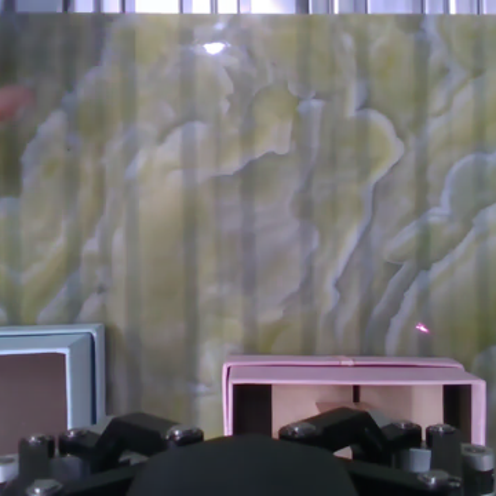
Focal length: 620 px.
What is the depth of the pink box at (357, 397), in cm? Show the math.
Real span ~ 14.8 cm
Opposite edges: (224, 392), (485, 402)
Span in the image = sqrt((485 - 224)**2 + (402 - 392)**2) = 261 px
Depth = focal length * real span / span in the image = 620 * 14.8 / 261 = 35.2 cm
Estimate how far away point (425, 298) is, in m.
0.426
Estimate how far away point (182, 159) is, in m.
0.423
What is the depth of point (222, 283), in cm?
42.3
